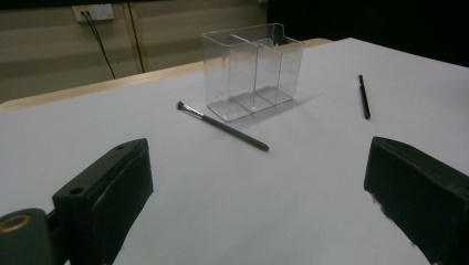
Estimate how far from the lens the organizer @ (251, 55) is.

The range from the camera to the organizer @ (251, 55) is 28 centimetres.

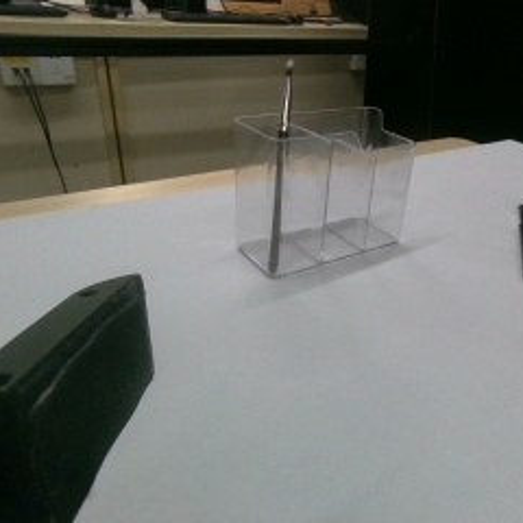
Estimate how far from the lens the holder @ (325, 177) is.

The range from the camera to the holder @ (325, 177) is 32 centimetres.

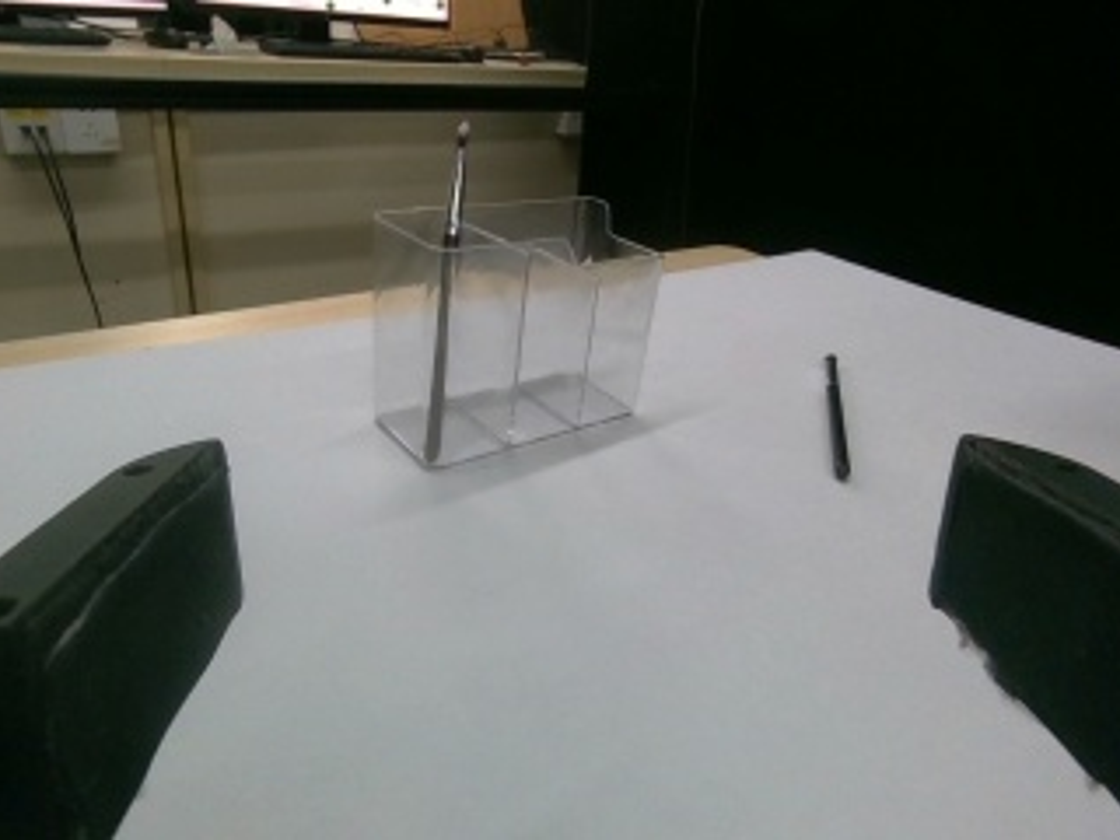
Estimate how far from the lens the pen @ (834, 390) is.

The range from the camera to the pen @ (834, 390) is 44 centimetres.

